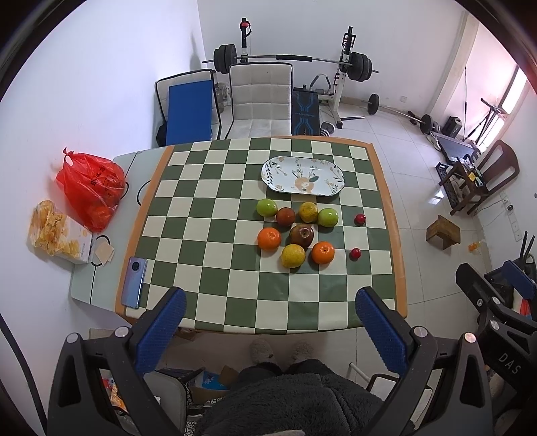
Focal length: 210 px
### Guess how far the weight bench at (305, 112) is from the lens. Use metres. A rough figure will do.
1.72 metres

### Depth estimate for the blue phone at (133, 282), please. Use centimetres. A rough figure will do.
50 centimetres

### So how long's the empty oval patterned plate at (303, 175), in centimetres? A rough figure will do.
28 centimetres

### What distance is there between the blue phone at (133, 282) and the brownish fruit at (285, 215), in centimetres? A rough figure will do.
49 centimetres

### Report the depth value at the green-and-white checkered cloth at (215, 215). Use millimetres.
612 millimetres

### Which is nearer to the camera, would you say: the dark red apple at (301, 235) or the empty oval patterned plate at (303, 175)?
The dark red apple

